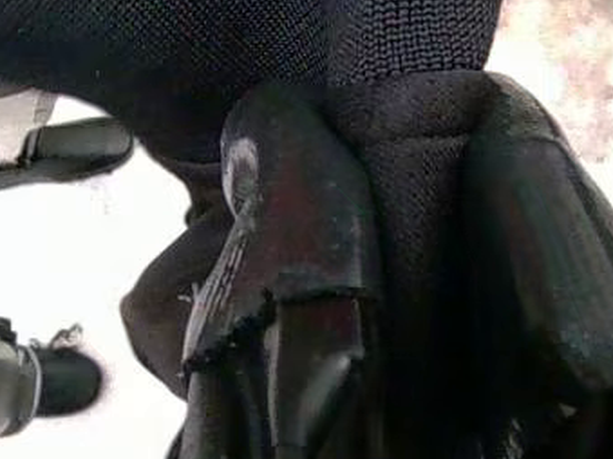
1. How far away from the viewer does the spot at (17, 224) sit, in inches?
32
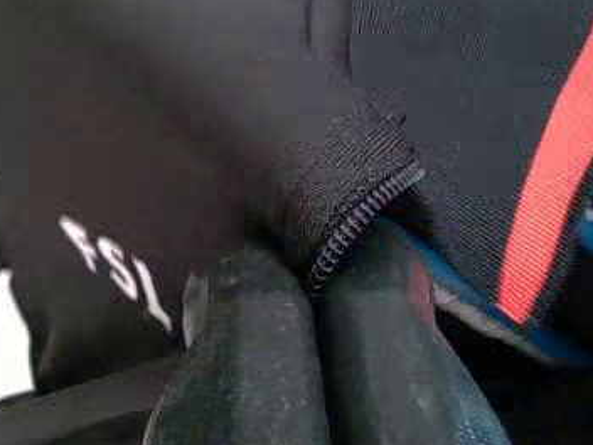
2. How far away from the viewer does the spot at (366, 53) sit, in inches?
5
